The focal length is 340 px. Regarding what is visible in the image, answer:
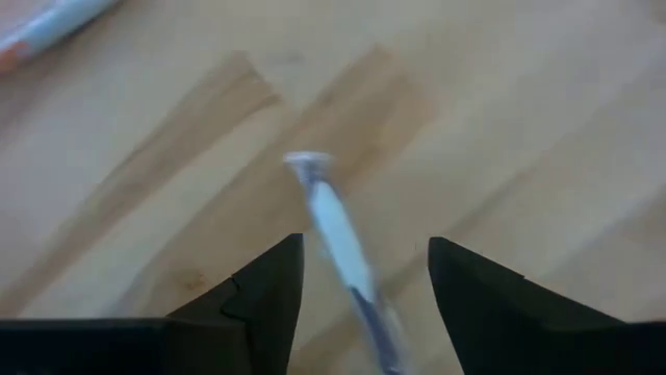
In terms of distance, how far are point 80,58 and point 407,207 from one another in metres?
0.170

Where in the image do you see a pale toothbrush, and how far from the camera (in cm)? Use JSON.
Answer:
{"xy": [338, 234], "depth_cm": 15.8}

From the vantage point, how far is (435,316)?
0.167m

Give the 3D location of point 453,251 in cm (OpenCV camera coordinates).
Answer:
(3.2, 1.7, 9.2)

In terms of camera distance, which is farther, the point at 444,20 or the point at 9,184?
the point at 9,184

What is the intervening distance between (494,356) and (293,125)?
0.120m

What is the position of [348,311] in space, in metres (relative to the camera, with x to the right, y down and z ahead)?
(0.006, 0.061, 0.169)

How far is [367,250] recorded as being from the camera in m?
0.164

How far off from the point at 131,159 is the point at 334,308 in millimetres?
125

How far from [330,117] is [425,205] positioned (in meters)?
0.060

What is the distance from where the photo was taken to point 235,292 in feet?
0.224

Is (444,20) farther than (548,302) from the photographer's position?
Yes

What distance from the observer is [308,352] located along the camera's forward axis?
17.5cm

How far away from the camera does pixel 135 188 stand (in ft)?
0.546

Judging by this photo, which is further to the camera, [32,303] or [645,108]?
[32,303]

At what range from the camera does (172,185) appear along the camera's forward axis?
16.5 centimetres

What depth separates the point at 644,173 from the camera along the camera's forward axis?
0.490 feet

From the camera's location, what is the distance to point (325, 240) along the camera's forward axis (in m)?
0.161
